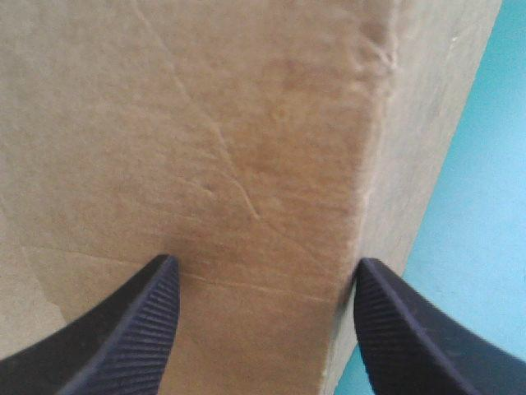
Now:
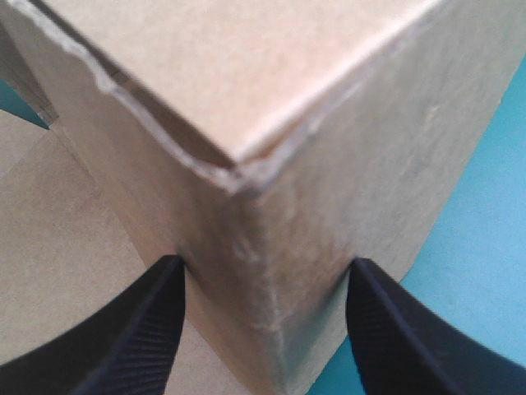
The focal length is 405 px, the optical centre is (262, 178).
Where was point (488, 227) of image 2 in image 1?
[463, 217]
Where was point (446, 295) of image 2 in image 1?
[441, 278]
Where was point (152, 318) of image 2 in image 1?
on the gripper
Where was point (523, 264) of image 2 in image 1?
[499, 243]
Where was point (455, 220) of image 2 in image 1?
[434, 214]
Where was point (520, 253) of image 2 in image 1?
[495, 234]
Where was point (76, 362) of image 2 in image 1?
on the gripper
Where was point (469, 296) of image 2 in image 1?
[461, 277]
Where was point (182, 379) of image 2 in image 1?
out of view
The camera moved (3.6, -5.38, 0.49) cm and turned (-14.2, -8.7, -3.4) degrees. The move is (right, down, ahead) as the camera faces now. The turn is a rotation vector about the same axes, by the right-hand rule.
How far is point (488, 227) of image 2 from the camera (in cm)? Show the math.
Same point in image 1: (463, 217)
Lens distortion: small
Without the rotation = (463, 217) rotated by (14.2, 8.7, 3.4) degrees = (548, 130)
Parallax in y = 130 − 227 = -97 px
Pixels from centre = 130 − 178 = -48 px
Depth = (focal length × move down − pixels from centre × move ahead) ÷ parallax = (405 × (-5.38) − (-48) × 0.49) ÷ (-97) = (-2178.9 − (-23.52)) ÷ (-97) = -2155.38 ÷ (-97) = 22.2 cm
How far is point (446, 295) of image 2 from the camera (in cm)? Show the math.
Same point in image 1: (441, 278)
Lens distortion: small
Without the rotation = (441, 278) rotated by (14.2, 8.7, 3.4) degrees = (509, 192)
Parallax in y = 192 − 295 = -103 px
Pixels from centre = 192 − 178 = 14 px
Depth = (focal length × move down − pixels from centre × move ahead) ÷ parallax = (405 × (-5.38) − 14 × 0.49) ÷ (-103) = (-2178.9 − 6.86) ÷ (-103) = -2185.76 ÷ (-103) = 21.2 cm
